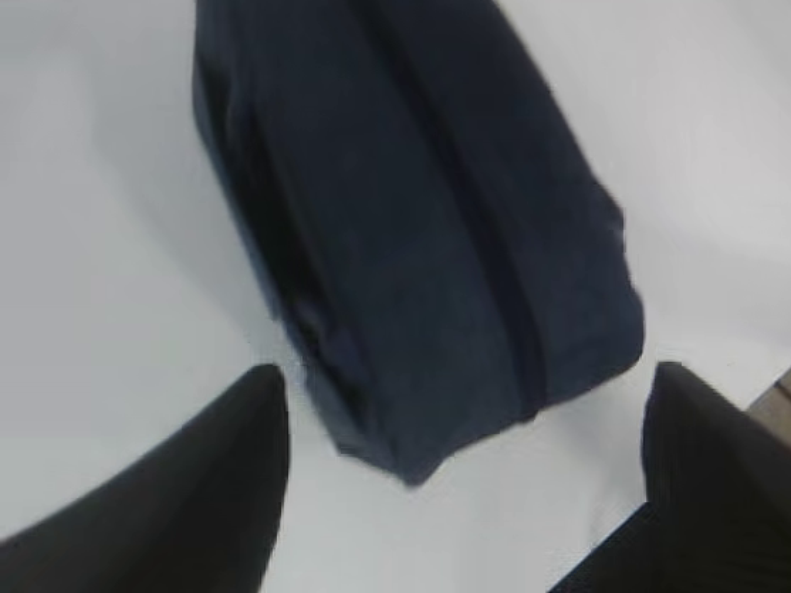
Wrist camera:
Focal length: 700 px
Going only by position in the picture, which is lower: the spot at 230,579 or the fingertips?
The spot at 230,579

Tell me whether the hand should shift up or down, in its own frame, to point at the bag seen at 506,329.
Down

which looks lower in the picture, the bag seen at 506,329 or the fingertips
The fingertips

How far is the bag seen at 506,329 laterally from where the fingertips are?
1.5 centimetres to the right

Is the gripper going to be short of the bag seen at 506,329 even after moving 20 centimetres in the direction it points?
Nope

